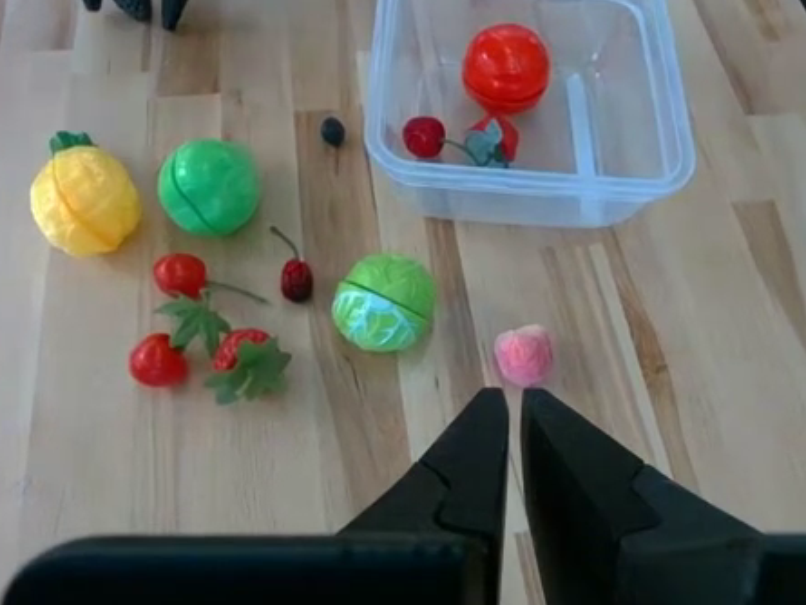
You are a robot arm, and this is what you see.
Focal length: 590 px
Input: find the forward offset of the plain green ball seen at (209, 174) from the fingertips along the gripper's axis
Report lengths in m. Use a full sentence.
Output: In the gripper's forward direction, the gap from the tips to the plain green ball seen at (209, 174) measures 0.210 meters.
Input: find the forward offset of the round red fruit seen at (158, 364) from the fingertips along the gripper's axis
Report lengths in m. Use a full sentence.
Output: In the gripper's forward direction, the gap from the tips to the round red fruit seen at (158, 364) measures 0.162 meters.
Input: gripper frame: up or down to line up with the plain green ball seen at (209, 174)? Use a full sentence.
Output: To aim directly at the plain green ball seen at (209, 174), the end effector must shift, in its own frame, up.
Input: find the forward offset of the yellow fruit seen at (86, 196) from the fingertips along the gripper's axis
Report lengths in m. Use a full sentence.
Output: In the gripper's forward direction, the gap from the tips to the yellow fruit seen at (86, 196) measures 0.195 meters.
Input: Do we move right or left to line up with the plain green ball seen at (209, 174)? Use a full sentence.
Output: From the hand's current position, the plain green ball seen at (209, 174) is to the left.
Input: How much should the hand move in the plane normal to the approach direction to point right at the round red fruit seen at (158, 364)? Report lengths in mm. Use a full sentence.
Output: The sideways and vertical offset from the gripper's axis to the round red fruit seen at (158, 364) is 162 millimeters left and 63 millimeters down.
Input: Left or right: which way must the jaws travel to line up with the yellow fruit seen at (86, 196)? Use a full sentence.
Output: The yellow fruit seen at (86, 196) lies to the gripper's left.
